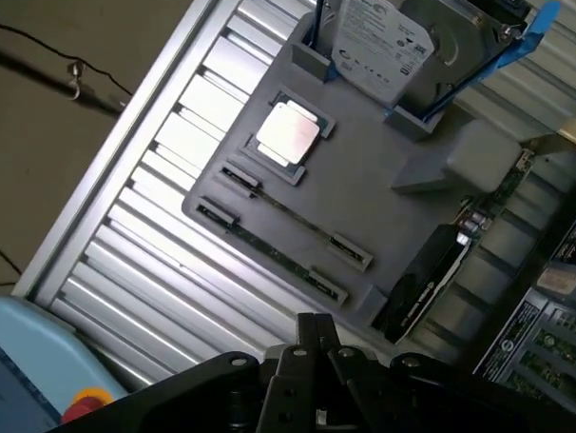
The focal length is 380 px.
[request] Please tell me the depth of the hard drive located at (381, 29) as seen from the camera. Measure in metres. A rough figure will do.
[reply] 0.22
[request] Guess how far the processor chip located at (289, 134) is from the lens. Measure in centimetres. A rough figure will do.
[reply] 31
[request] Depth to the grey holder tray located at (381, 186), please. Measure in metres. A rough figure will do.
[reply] 0.32
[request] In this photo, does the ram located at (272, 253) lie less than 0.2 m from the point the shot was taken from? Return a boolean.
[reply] False
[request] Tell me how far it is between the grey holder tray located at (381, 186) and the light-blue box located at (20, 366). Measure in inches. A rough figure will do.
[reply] 13
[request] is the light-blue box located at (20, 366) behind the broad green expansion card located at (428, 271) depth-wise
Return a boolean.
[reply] True
